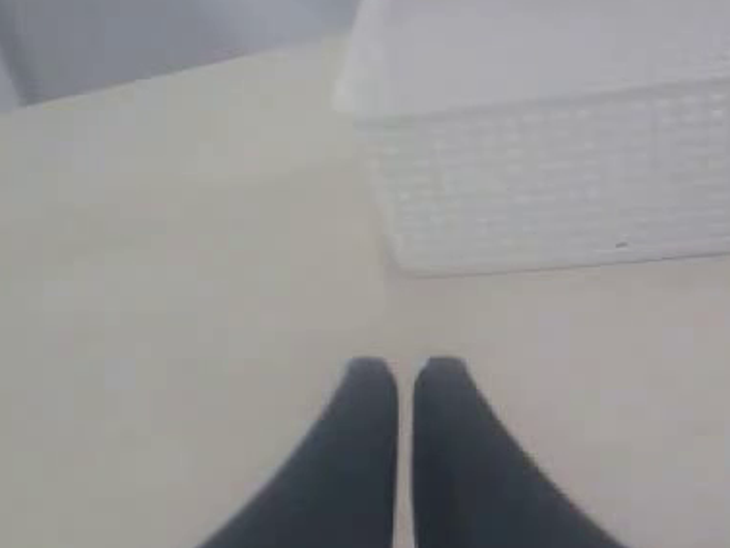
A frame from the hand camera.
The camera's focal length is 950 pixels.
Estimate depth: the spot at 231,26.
0.748 metres
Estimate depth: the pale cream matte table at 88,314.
0.468 metres
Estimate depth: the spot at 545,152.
0.374 metres
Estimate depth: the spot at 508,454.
0.093 metres
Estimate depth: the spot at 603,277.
0.404 metres
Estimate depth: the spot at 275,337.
0.424 metres
